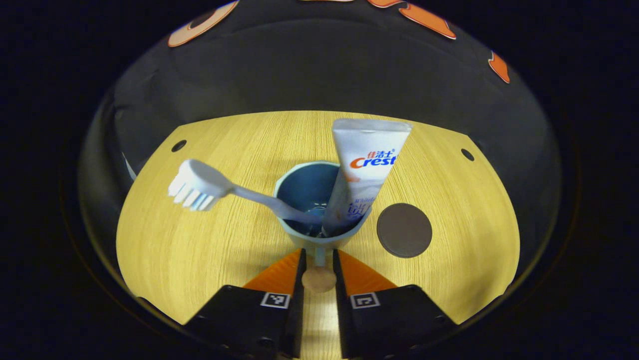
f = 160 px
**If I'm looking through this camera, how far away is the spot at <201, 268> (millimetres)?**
It's about 167 millimetres away.

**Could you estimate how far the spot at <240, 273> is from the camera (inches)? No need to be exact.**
7 inches from the camera.

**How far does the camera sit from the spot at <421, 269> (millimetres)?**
I'd say 178 millimetres.

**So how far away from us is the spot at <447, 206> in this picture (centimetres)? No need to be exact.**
Looks like 25 centimetres.

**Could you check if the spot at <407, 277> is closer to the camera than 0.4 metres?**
yes

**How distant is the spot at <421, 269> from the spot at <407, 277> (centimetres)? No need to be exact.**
About 3 centimetres, straight-line.

